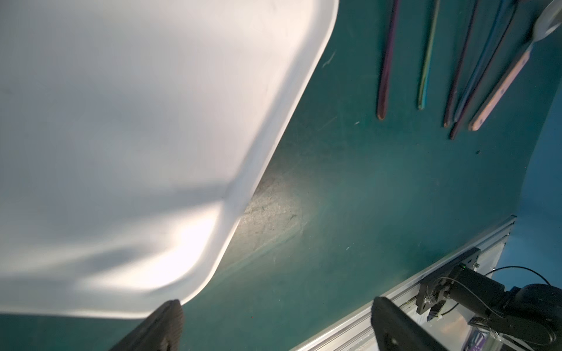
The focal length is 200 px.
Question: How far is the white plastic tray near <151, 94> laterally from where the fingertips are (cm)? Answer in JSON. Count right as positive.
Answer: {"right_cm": -6.0}

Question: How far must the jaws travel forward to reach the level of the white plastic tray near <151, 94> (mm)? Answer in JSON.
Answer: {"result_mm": 40}

